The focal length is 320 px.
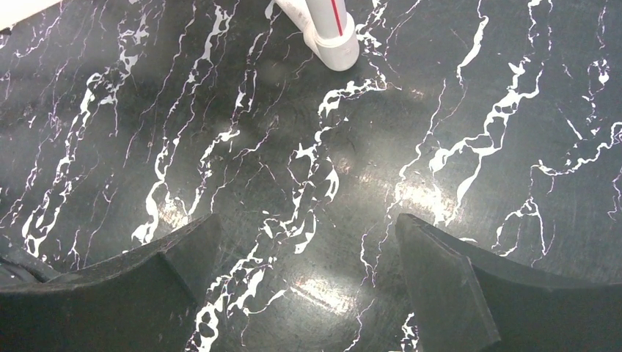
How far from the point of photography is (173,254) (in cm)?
9.9

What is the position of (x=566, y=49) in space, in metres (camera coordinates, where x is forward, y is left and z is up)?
(0.246, -0.199, 0.101)

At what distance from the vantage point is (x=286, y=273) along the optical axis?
271mm

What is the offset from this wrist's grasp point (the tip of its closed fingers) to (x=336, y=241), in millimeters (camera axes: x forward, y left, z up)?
(116, -22, -33)

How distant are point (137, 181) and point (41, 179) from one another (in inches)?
5.41

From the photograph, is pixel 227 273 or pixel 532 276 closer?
pixel 532 276

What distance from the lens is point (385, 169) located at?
265 mm

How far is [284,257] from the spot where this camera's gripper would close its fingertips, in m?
0.135

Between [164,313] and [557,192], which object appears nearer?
[164,313]

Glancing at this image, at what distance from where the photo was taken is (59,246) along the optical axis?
341 millimetres

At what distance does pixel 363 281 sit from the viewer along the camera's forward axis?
0.834ft

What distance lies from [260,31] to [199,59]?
7.1 centimetres

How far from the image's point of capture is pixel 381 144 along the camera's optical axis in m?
0.270

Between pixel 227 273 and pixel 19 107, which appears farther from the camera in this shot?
pixel 19 107

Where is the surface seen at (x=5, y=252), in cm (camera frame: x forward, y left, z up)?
(36.1, 35.1, -8.4)

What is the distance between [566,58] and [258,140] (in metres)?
0.261

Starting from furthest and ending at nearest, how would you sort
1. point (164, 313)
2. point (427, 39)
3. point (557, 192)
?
point (427, 39) → point (557, 192) → point (164, 313)

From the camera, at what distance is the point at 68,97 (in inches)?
14.81

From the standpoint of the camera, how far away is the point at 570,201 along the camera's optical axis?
8.95 inches

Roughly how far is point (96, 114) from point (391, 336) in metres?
0.382

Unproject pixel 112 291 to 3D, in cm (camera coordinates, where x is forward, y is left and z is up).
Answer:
(6.9, 4.4, -2.5)

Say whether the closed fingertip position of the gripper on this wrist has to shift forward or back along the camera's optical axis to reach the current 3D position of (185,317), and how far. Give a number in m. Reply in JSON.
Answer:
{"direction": "back", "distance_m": 0.041}

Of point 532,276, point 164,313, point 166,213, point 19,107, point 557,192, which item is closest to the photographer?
point 532,276

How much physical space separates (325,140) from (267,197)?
0.073 meters

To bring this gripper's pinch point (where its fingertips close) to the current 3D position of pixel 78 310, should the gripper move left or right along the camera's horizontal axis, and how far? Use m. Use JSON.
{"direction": "left", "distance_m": 0.042}

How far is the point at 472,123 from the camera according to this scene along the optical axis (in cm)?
25.4

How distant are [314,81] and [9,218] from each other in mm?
386
